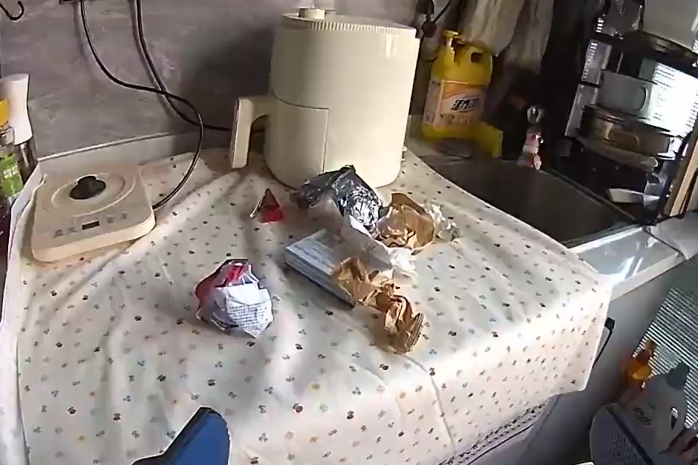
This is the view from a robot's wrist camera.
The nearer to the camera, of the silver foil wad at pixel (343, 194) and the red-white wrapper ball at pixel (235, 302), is the red-white wrapper ball.
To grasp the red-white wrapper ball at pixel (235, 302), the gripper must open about 7.2 cm.
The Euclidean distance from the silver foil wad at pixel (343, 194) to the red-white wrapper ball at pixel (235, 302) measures 22.5 cm.
